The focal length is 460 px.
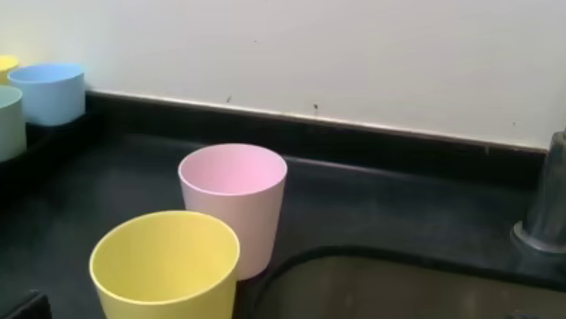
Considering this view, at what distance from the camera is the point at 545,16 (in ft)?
1.37

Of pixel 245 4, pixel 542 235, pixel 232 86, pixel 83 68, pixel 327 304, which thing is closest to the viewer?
pixel 327 304

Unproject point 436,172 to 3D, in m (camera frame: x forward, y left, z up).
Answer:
(0.483, -0.160, -0.013)

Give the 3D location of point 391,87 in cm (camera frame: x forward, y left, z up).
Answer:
(47.6, -11.1, 7.4)

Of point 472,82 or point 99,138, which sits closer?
point 472,82

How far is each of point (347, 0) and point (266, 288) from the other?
0.929ft

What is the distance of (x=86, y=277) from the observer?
0.34 metres

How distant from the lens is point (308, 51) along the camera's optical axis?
0.48 meters

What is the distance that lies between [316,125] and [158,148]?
187mm

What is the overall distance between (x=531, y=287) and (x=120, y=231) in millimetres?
307

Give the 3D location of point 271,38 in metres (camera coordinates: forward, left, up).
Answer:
(0.483, 0.012, 0.126)

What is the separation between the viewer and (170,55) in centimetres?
51.8

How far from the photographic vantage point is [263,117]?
19.99 inches

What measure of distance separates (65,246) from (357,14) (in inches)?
13.34

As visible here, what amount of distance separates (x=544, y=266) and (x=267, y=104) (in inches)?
12.10

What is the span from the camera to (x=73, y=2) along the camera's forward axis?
0.52 metres

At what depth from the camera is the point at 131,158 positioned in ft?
1.67

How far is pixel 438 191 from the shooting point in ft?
1.53

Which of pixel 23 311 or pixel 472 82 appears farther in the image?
pixel 472 82

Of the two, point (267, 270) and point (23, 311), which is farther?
point (267, 270)

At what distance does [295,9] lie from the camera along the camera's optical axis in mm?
464

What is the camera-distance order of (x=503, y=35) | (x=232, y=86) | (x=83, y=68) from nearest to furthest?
(x=503, y=35), (x=232, y=86), (x=83, y=68)

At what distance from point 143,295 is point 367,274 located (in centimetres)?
17.8
